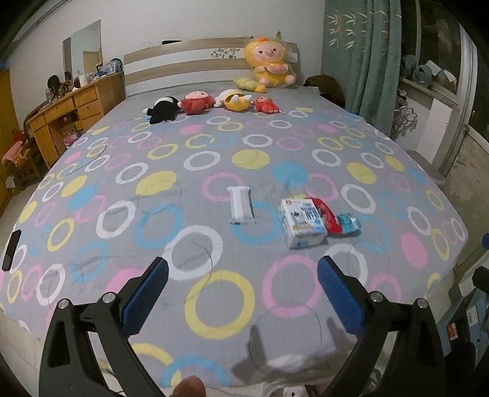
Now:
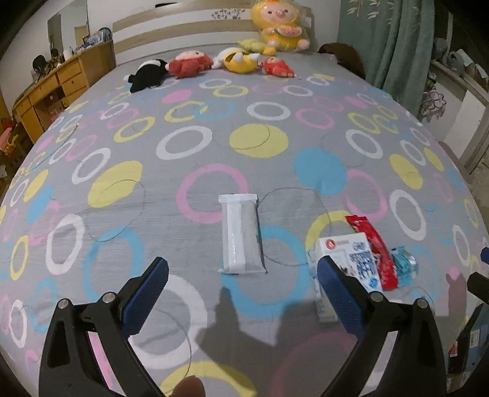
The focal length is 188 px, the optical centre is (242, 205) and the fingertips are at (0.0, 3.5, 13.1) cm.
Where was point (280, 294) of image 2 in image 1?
[264, 233]
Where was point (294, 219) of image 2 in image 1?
[271, 198]
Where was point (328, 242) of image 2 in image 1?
[287, 201]
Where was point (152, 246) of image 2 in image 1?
[188, 213]
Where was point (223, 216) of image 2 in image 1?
[230, 197]
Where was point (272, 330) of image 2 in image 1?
[261, 251]
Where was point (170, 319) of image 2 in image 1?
[200, 247]
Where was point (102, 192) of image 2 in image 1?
[148, 187]
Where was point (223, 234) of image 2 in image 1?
[231, 205]
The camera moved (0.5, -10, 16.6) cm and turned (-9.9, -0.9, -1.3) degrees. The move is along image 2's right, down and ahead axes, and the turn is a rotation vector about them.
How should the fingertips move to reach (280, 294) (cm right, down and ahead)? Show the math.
In image 1: (264, 233)
Lens distortion: too large to triangulate
Estimated depth ~ 17.7 cm
Right of the camera ~ 3.9 cm
Down from the camera ~ 9.3 cm
Offset = (right, down, depth) - fingertips = (3.9, 9.3, 17.7) - (0.0, 3.5, 13.1) = (3.9, 5.8, 4.6) cm
Between the fingers? no
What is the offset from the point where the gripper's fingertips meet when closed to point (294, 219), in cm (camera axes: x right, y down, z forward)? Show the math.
In image 1: (271, 198)
Lens distortion: small
Without the rotation = (271, 198) rotated by (9.9, 0.9, 1.3) degrees = (275, 166)
Shift in y = 166 - 219 = -53 px
Pixels from centre = 166 - 205 = -39 px
Depth = (focal length * move down - pixels from centre * move ahead) / shift = (188 * (-10) - (-39) * 16.6) / (-53) = (-1880 - (-647.4)) / (-53) = -1232.6 / (-53) = 23.3 cm
Right of the camera ~ 6.6 cm
Down from the camera ~ 1.8 cm
Offset = (right, down, depth) - fingertips = (6.6, 1.8, 23.3) - (0.0, 3.5, 13.1) = (6.6, -1.7, 10.2) cm
Between the fingers? no
